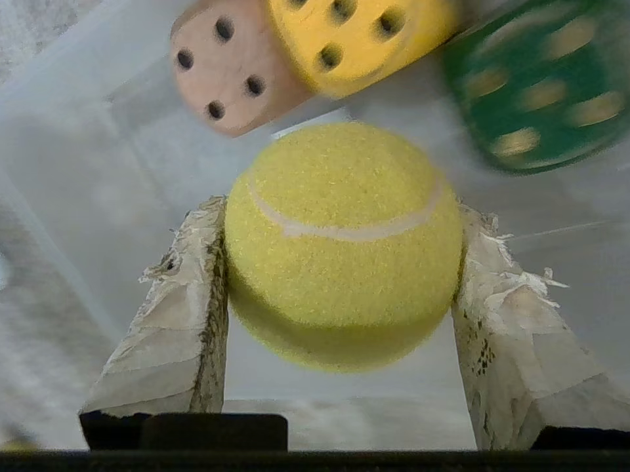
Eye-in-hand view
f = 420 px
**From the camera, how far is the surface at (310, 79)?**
17.0 cm

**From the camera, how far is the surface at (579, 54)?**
13.3 cm

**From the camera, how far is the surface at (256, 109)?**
18.1 cm

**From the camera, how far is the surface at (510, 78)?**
14.1 cm

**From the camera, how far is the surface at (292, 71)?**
17.0 cm

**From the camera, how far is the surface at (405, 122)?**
21.4 cm

